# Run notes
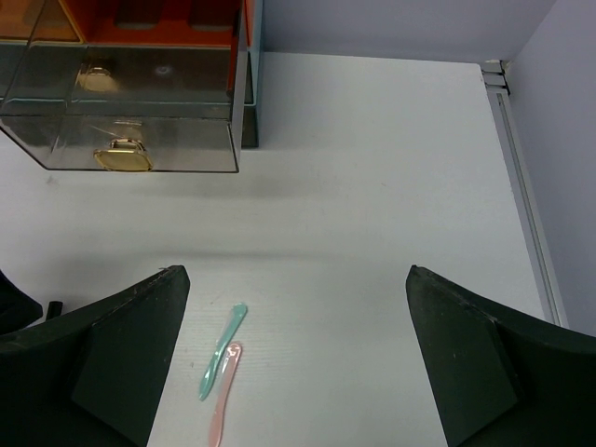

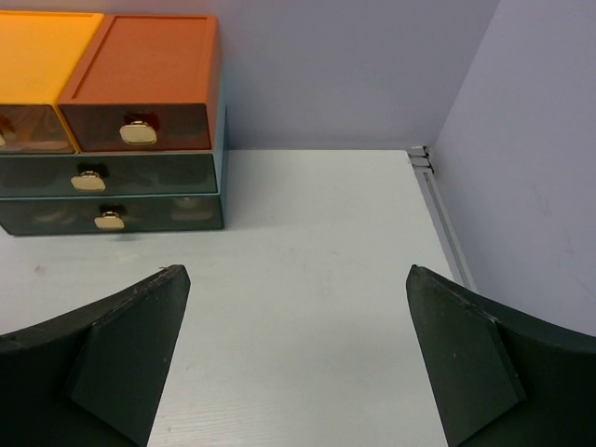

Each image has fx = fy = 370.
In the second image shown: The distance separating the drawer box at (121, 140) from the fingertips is 37.3 centimetres.
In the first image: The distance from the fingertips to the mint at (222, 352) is 28.2 centimetres.
